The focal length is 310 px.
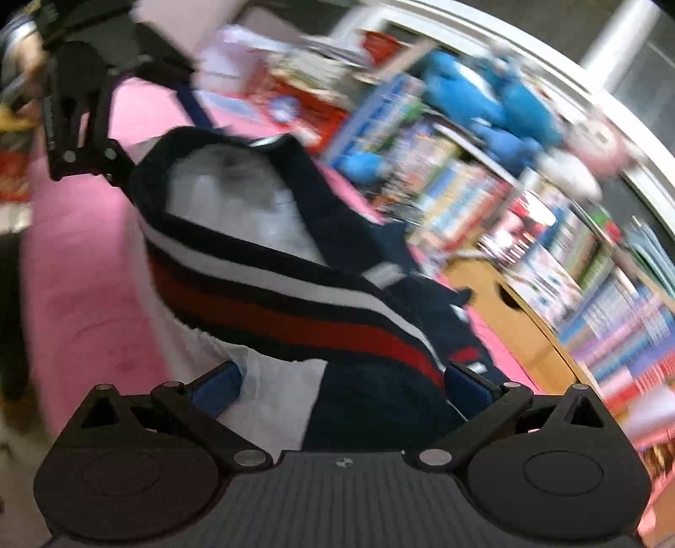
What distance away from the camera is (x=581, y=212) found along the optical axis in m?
0.487

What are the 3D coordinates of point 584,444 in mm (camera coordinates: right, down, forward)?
(54, 34, 49)

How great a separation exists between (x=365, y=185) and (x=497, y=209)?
0.882 ft

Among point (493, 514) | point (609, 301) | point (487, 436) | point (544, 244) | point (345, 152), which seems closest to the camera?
point (493, 514)

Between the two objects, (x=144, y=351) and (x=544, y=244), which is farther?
(x=544, y=244)

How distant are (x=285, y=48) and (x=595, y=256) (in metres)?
0.896

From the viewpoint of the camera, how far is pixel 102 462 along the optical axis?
0.140ft

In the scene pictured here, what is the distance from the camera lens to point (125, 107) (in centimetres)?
39.2

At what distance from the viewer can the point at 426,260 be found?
0.590 m

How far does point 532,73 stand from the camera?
0.487 metres

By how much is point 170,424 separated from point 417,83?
27.68 inches

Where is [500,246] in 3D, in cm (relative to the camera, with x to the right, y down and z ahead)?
(29.8, -8.3, 54.8)

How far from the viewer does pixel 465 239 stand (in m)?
0.569

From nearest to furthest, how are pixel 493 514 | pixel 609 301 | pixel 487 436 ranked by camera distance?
pixel 493 514, pixel 487 436, pixel 609 301

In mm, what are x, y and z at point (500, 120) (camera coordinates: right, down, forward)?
(314, -340, 511)

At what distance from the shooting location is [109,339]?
0.150m

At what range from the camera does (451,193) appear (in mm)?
596

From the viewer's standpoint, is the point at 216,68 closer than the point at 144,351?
No

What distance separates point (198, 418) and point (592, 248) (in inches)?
26.87

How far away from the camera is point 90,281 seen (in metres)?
0.165

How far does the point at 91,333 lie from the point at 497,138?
2.236 ft

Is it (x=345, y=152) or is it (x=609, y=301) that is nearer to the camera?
(x=609, y=301)

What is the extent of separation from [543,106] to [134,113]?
75.2cm
